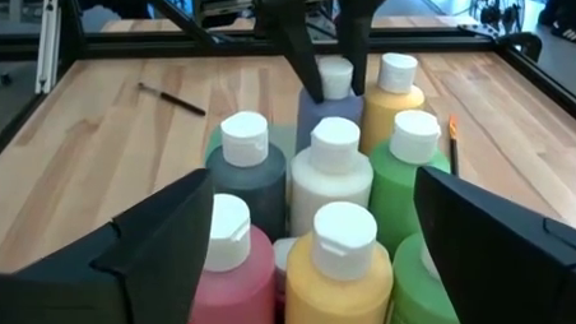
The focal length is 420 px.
The yellow bottle at 343,282 — how much sideways and how much up or down to line up? Roughly is fine.
Answer: Right 14mm, then down 73mm.
From the camera, how far is the yellow bottle at 343,282? Roughly is fine.
Answer: 178mm.
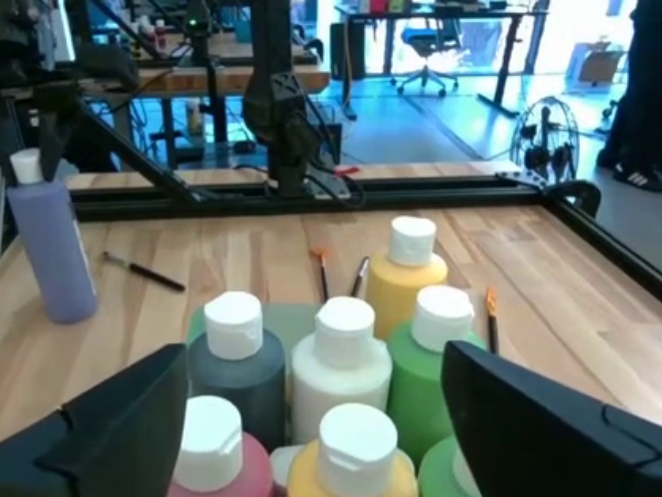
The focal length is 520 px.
From the camera, how far is the bottles at 314,394? Roughly is fine.
Answer: 241mm.
